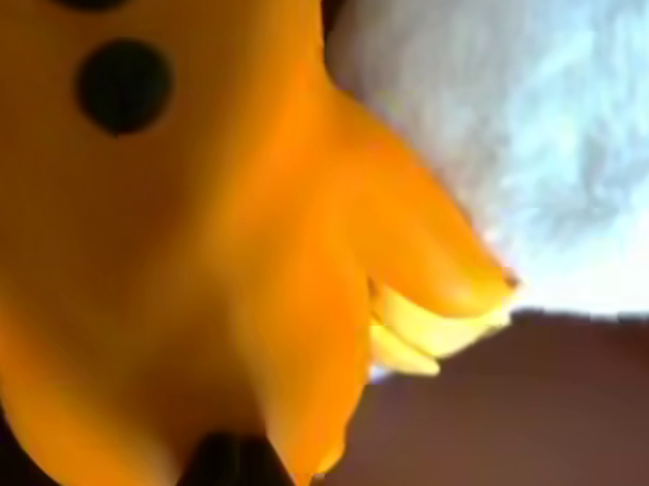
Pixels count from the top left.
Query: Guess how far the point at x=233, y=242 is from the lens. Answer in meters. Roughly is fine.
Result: ~0.08 meters
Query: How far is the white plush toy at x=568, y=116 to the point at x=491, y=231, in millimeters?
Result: ~21 millimeters
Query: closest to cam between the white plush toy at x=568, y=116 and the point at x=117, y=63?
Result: the point at x=117, y=63
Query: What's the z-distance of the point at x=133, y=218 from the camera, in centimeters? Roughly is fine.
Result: ~8 centimeters
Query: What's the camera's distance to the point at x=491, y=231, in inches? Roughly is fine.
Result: ~4 inches
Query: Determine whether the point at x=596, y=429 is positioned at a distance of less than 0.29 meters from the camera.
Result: yes
